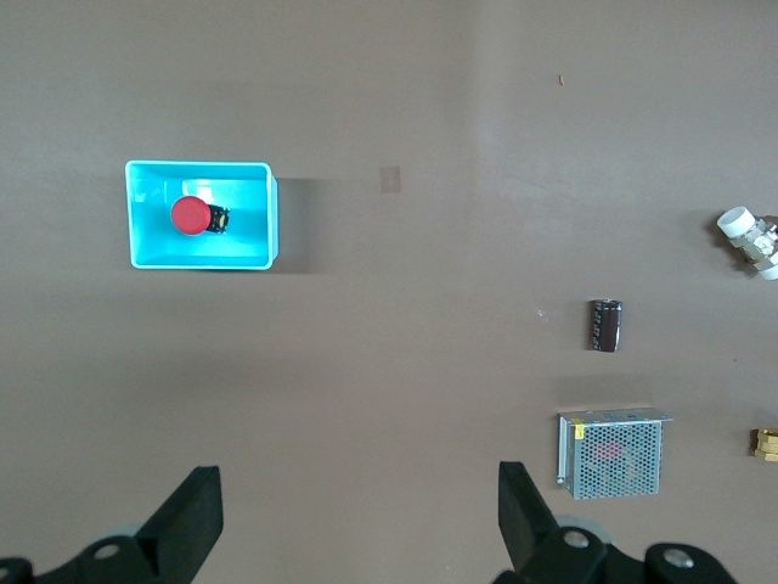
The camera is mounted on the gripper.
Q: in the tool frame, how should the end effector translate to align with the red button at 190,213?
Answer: left 7.6 in and up 4.7 in
